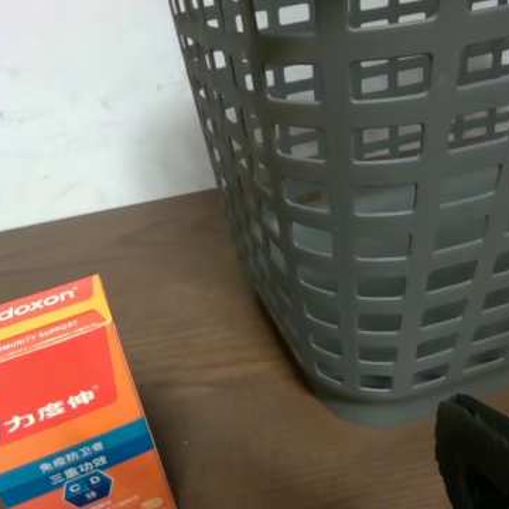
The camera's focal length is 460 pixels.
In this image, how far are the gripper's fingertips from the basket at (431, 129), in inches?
5 in.

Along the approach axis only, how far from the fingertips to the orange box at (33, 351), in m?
0.06 m.

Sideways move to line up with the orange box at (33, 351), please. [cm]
7 cm left.

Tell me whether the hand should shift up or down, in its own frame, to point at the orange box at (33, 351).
Down.

